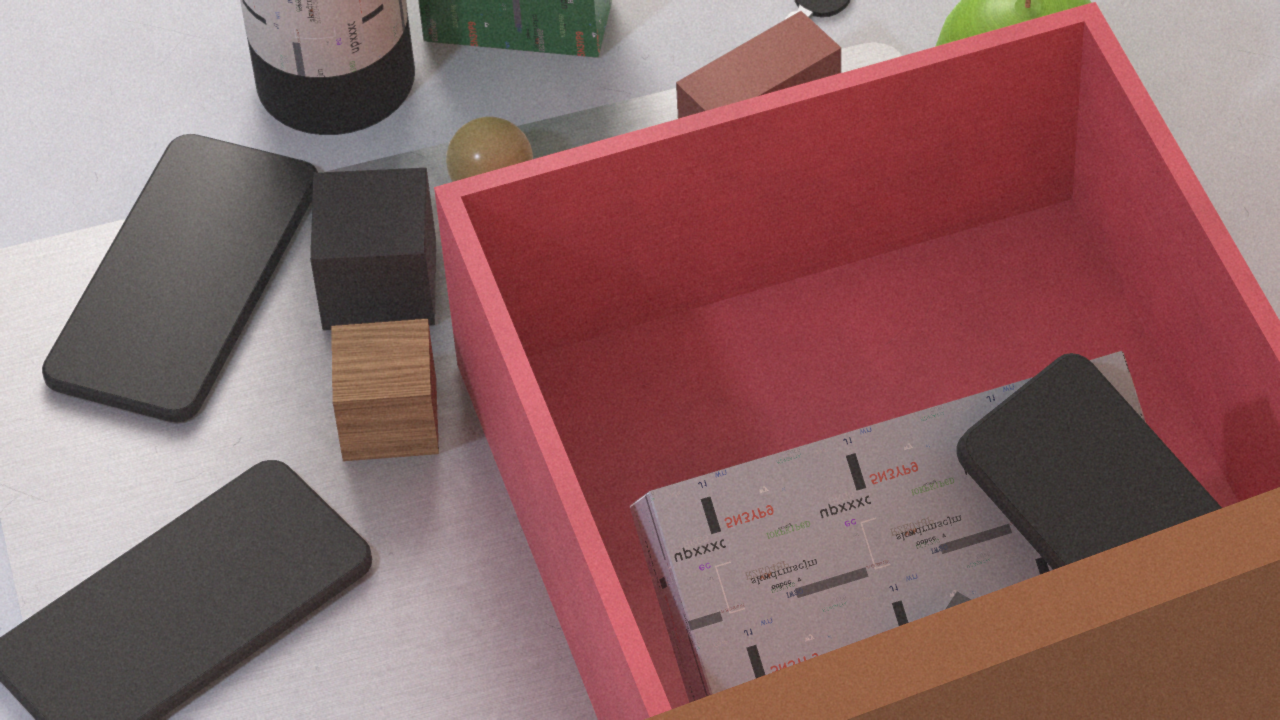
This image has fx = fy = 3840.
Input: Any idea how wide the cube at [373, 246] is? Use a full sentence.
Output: The real-world width of the cube at [373, 246] is close to 0.06 m.
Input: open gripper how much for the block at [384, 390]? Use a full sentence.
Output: For the block at [384, 390], the width is 0.04 m.
